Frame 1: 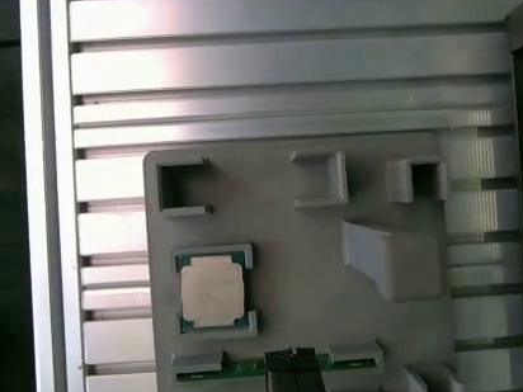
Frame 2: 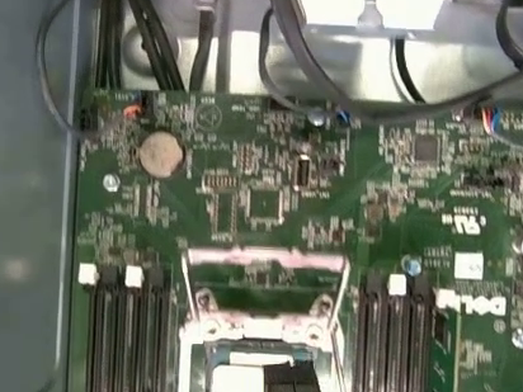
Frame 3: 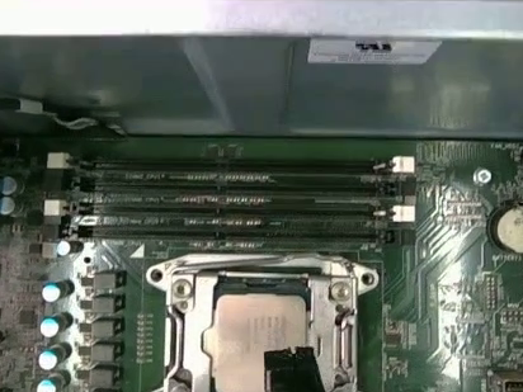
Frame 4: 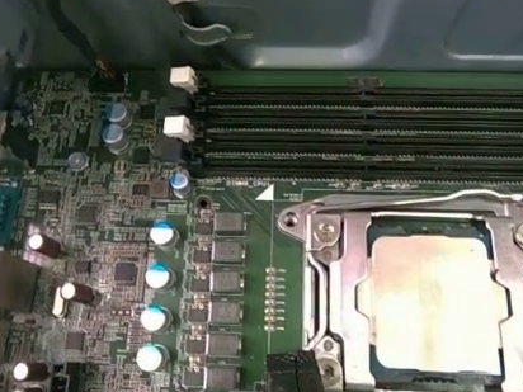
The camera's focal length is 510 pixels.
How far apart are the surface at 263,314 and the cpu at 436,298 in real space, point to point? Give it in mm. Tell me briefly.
Best guess: 58 millimeters.
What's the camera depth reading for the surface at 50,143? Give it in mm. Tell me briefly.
It's about 196 millimeters away.
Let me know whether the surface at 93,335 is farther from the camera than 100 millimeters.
Yes.
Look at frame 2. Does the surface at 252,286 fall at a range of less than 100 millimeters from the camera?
No.
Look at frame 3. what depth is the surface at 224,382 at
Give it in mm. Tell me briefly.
Roughly 217 millimeters.
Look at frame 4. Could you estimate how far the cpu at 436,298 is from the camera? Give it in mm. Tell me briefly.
It's 165 millimeters away.
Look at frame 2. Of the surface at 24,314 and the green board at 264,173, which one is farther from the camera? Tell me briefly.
The more distant is the green board at 264,173.
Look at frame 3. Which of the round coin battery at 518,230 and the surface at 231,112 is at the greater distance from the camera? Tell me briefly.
My answer is the round coin battery at 518,230.
